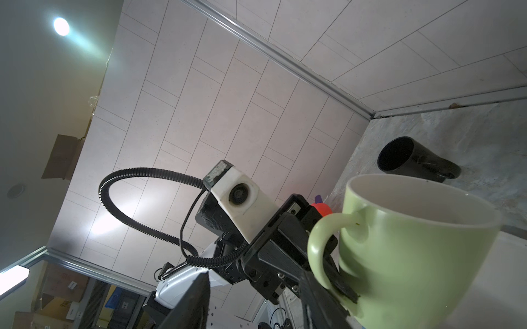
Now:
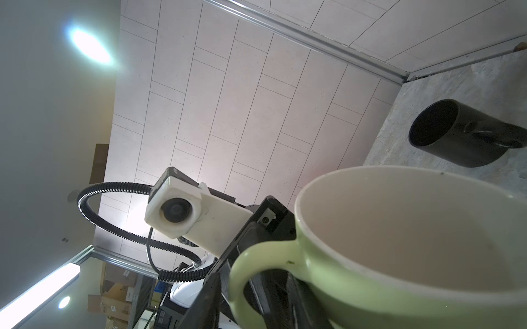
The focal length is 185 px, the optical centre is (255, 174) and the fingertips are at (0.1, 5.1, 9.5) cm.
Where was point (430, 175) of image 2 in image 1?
[420, 182]
